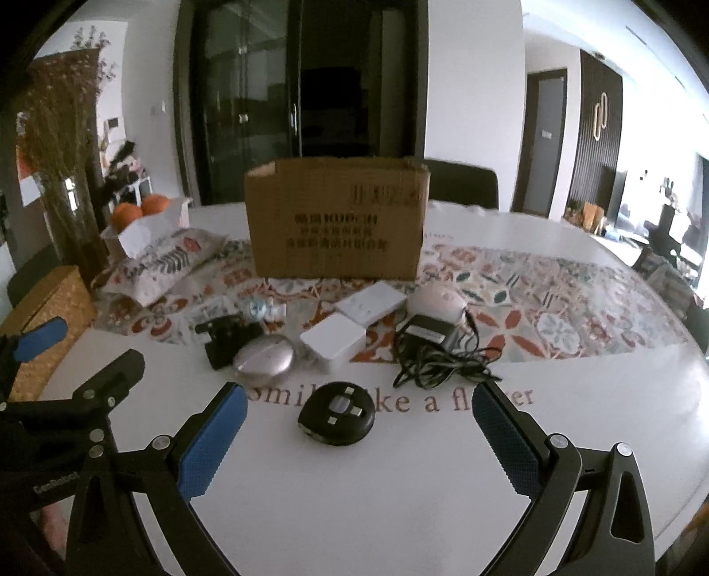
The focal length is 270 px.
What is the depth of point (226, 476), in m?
0.165
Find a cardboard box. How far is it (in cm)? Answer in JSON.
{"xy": [321, 216], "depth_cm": 32.3}
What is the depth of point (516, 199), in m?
3.138
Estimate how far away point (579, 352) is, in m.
0.263
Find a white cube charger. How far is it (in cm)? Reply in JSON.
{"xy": [336, 339], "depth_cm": 25.7}
